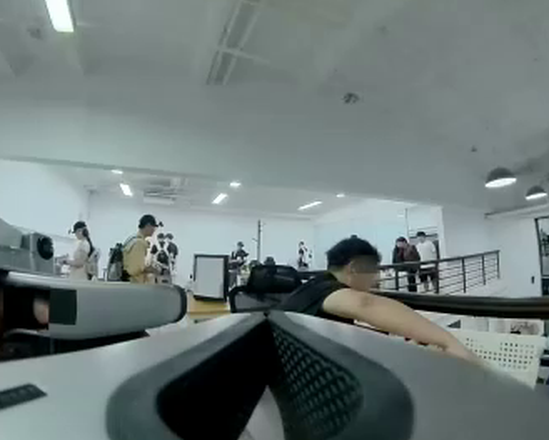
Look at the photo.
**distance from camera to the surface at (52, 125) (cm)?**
213.7

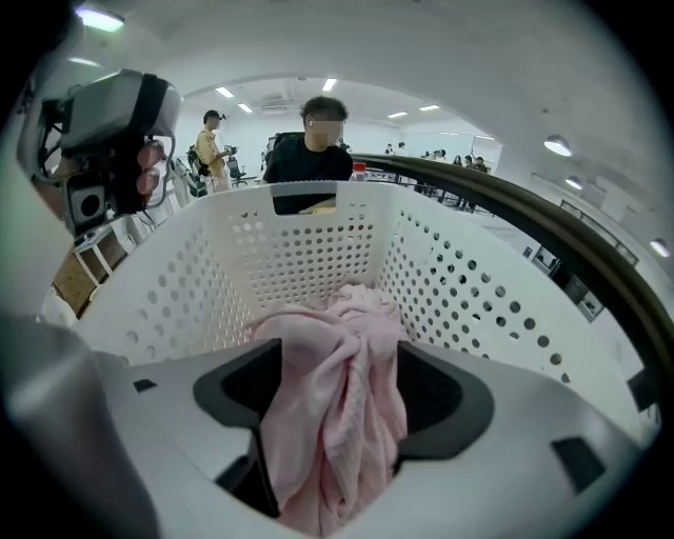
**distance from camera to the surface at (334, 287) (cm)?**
26.7

